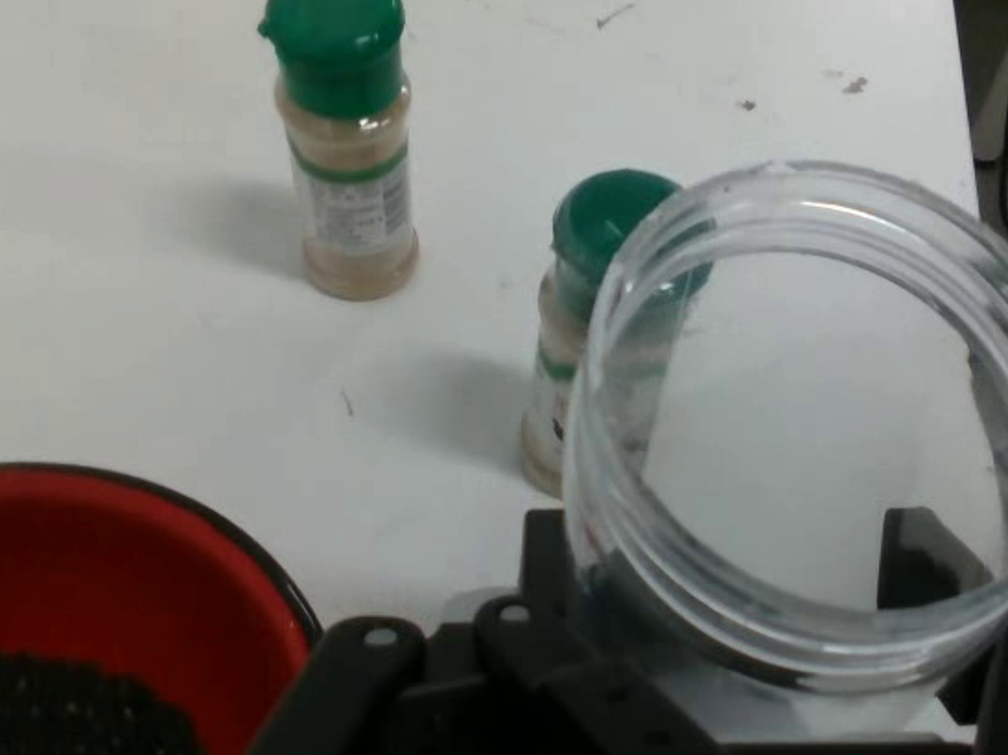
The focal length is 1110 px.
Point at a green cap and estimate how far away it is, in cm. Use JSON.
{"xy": [336, 41], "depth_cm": 28.7}
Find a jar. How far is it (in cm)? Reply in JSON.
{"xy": [343, 96], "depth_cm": 29.9}
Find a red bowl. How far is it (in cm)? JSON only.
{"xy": [94, 566], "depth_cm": 26.8}
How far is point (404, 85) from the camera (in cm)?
31.6
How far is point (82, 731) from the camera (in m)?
0.272
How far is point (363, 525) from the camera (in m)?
0.327
